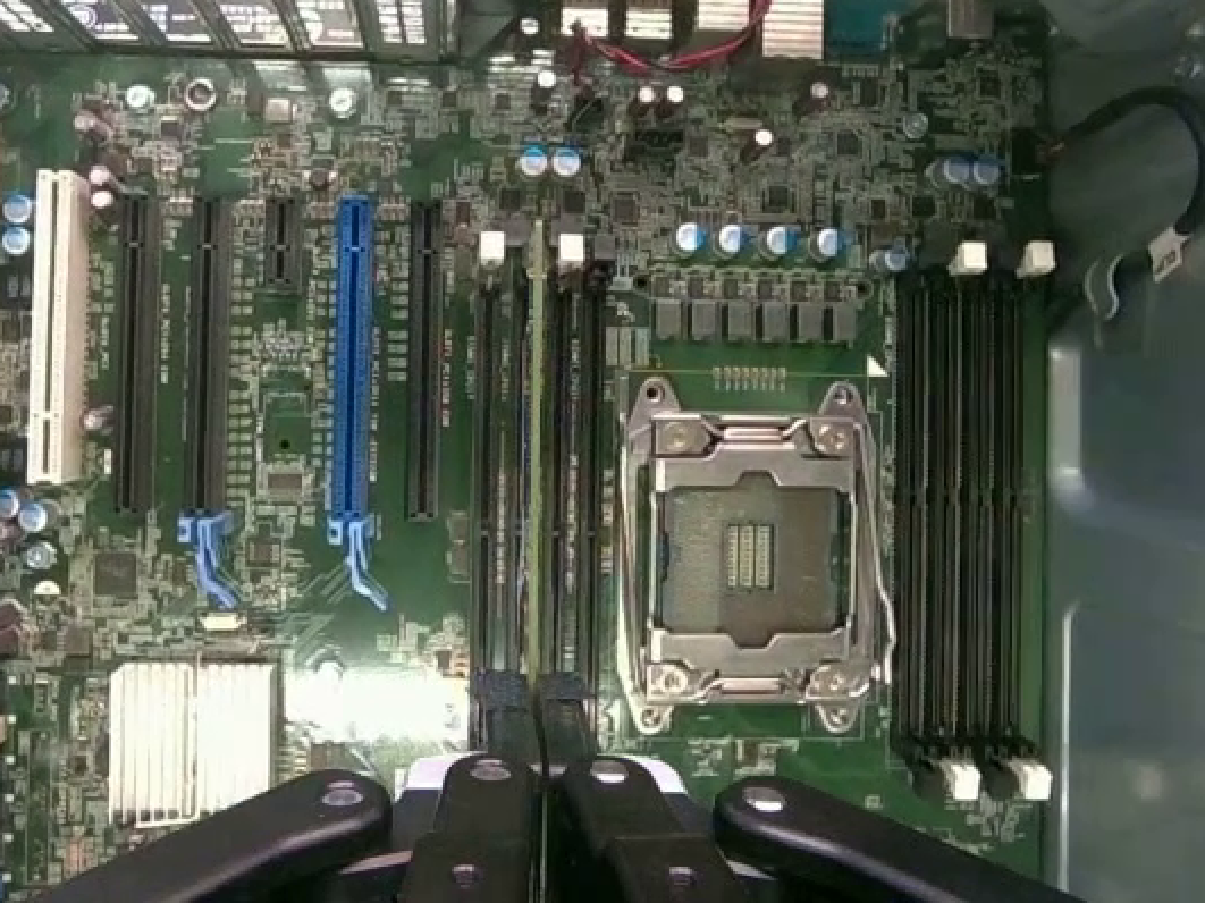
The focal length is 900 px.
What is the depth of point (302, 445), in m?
0.259
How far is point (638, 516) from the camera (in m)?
0.260
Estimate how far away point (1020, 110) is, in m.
0.271
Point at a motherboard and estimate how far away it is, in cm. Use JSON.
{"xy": [389, 386], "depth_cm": 26.0}
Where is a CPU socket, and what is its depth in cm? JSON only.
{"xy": [752, 591], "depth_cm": 26.0}
